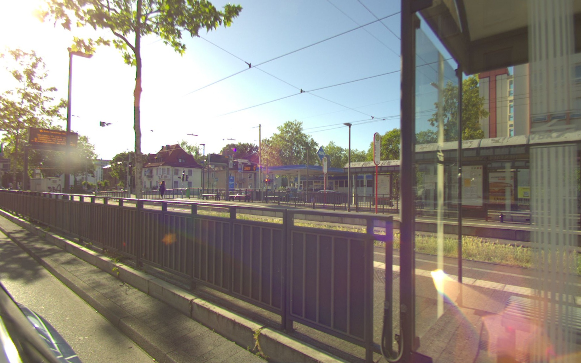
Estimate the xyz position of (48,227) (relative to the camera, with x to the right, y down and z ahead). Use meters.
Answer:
(-6.35, 1.21, 8.06)

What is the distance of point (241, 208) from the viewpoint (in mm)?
17587

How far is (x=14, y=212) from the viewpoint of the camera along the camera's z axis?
1211 centimetres

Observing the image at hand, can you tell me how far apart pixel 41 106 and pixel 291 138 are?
57492mm

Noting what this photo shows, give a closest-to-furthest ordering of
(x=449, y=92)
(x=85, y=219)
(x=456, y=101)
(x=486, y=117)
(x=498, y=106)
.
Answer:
(x=449, y=92) < (x=456, y=101) < (x=85, y=219) < (x=486, y=117) < (x=498, y=106)

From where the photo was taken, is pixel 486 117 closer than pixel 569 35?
No

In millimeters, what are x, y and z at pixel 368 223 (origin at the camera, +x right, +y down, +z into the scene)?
(3309, 1676, 12167)

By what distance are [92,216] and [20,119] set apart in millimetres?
13145

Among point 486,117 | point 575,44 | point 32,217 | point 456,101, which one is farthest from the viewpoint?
point 486,117

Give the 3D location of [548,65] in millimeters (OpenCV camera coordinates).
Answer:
(1252, -532, 1442)

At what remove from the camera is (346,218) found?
1281 cm

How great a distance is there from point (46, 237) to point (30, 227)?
214 centimetres

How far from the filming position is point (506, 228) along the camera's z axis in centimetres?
915

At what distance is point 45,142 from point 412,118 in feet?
49.5

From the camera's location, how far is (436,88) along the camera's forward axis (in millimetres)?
2312

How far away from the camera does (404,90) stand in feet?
6.22

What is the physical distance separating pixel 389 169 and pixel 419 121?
18.2 meters

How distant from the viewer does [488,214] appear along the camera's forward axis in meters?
11.9

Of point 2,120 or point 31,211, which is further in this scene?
point 2,120

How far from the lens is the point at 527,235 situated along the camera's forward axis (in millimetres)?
8790

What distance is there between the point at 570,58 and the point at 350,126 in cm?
1499

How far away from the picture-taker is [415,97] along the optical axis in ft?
6.01

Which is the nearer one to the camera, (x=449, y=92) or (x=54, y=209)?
(x=449, y=92)
